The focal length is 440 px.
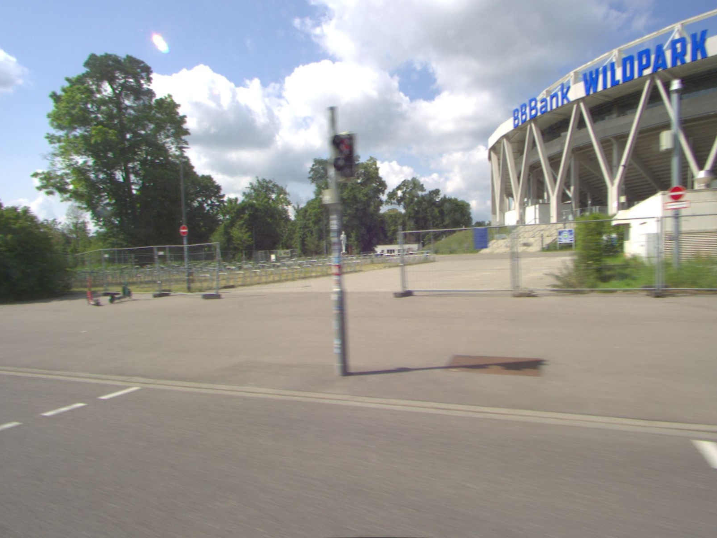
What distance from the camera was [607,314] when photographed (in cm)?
939

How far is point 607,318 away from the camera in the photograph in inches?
352

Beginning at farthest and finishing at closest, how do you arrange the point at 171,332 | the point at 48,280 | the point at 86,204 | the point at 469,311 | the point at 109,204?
1. the point at 86,204
2. the point at 109,204
3. the point at 48,280
4. the point at 469,311
5. the point at 171,332

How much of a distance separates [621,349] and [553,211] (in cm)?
6738

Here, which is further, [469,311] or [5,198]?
[5,198]

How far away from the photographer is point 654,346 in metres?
6.60

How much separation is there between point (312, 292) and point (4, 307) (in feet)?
36.8

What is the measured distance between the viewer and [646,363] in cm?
575

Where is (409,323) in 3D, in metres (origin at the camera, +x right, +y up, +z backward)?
(1.13, -1.16, -9.64)

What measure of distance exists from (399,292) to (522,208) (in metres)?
67.9

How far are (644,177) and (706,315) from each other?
75959mm

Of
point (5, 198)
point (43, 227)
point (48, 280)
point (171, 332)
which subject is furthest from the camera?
point (5, 198)

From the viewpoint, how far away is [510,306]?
36.4 feet

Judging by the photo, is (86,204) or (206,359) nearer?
(206,359)

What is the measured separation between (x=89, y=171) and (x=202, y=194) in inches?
1342

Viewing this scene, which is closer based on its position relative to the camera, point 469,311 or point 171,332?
point 171,332

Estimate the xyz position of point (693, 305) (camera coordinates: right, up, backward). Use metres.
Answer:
(7.75, -0.81, -9.86)

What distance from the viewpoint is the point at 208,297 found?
53.9 feet

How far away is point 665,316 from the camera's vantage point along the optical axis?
8.77 meters

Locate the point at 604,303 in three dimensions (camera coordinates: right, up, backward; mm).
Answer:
(6217, -828, -10859)

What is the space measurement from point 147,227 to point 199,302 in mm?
36302

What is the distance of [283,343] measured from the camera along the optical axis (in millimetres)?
8319

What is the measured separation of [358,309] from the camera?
12.0 meters
